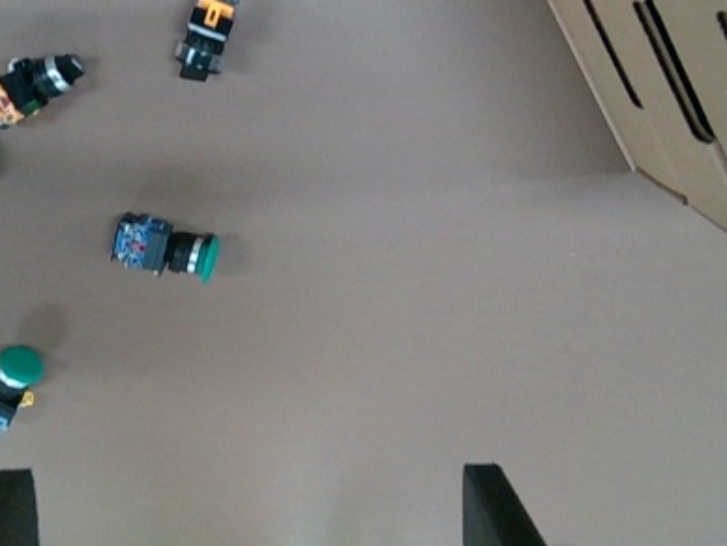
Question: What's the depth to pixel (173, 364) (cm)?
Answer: About 61.9 cm

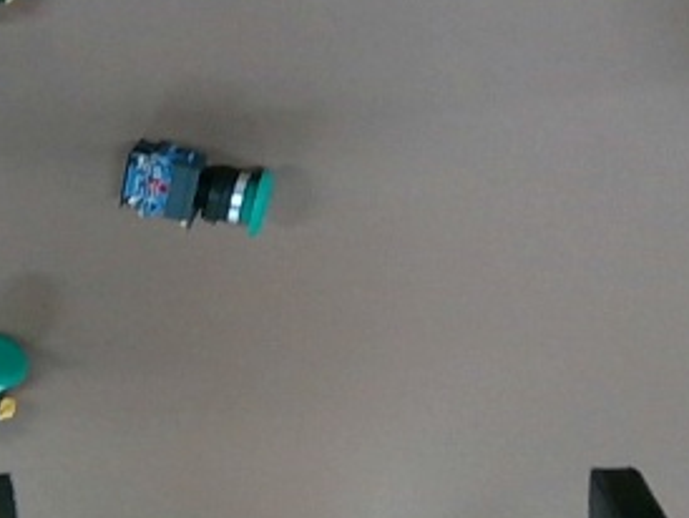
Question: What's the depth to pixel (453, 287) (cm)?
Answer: About 58.3 cm

